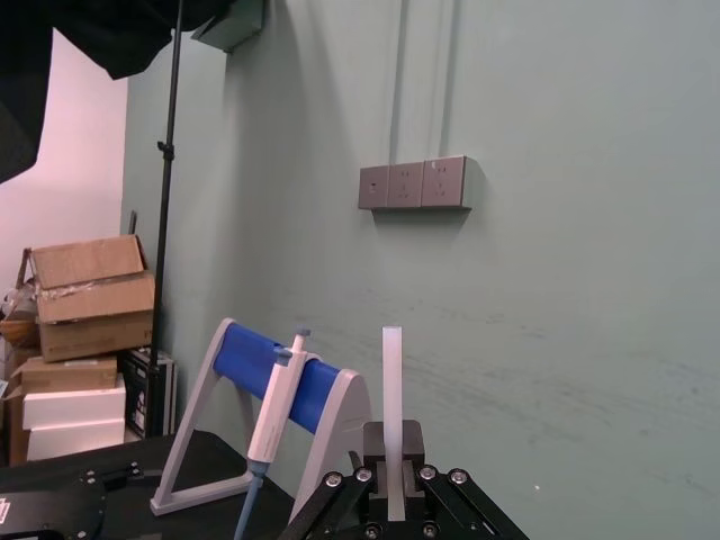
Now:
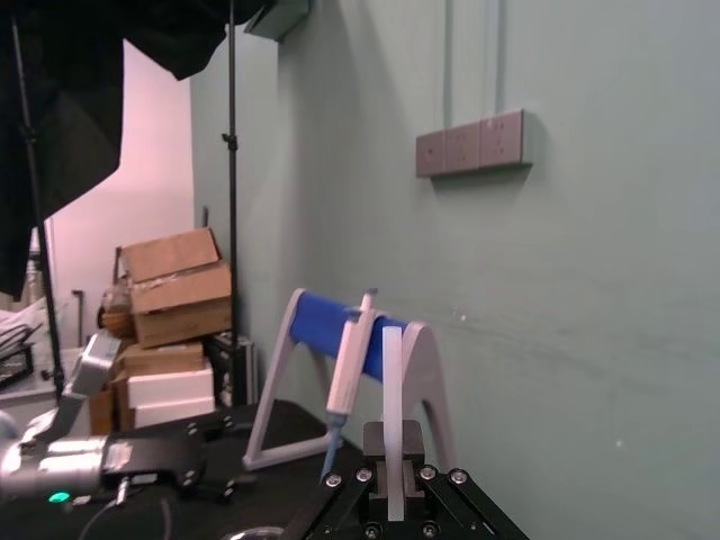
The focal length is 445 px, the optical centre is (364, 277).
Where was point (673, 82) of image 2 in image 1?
[600, 150]
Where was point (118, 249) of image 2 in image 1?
[27, 250]
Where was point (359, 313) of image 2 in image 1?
[289, 355]
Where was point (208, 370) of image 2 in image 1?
[121, 389]
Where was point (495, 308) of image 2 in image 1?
[427, 346]
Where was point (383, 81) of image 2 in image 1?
[331, 108]
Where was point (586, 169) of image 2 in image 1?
[521, 220]
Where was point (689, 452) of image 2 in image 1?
[599, 499]
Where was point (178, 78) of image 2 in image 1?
[113, 77]
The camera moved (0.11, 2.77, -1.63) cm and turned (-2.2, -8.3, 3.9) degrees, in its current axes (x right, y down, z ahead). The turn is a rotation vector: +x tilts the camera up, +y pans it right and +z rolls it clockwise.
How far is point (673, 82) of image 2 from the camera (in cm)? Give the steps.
In image 1: (600, 150)
Lens distortion: small
Without the rotation = (600, 150) rotated by (2.2, 8.3, -3.9) degrees = (683, 98)
Disparity in y = 98 - 82 = 16 px
Pixels from centre = 98 - 277 = -179 px
Depth = (focal length × move down - pixels from centre × move ahead) / disparity = (445 × 2.77 - (-179) × (-1.63)) / 16 = (1232.65 - 291.77) / 16 = 940.88 / 16 = 58.8 cm
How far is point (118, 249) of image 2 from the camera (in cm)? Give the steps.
In image 1: (27, 250)
Lens distortion: small
Without the rotation = (27, 250) rotated by (2.2, 8.3, -3.9) degrees = (117, 255)
Disparity in y = 255 - 249 = 6 px, too small to triangulate
Estimated depth ≈ 178.9 cm
